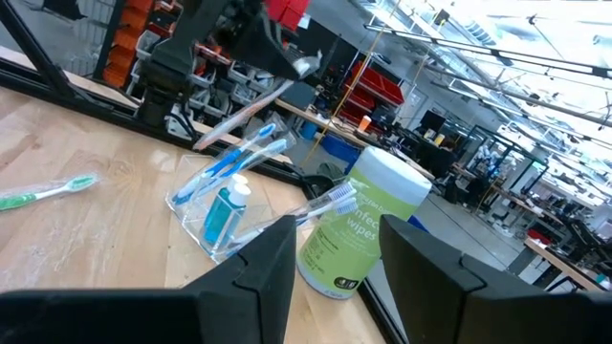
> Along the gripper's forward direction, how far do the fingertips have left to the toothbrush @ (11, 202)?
The axial distance from the jaws to the toothbrush @ (11, 202) is 7.4 inches.
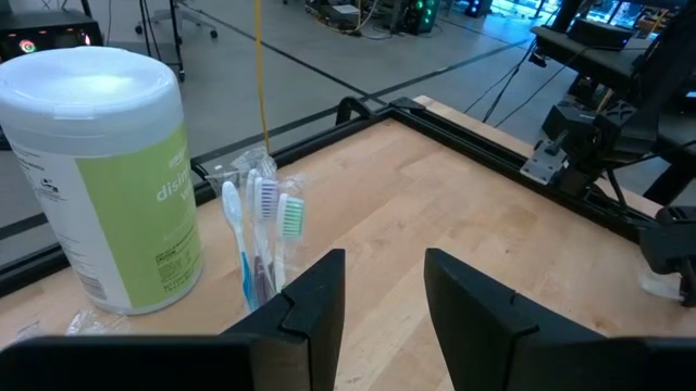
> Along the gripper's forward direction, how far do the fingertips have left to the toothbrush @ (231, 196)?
The axial distance from the jaws to the toothbrush @ (231, 196) is 5.7 inches.
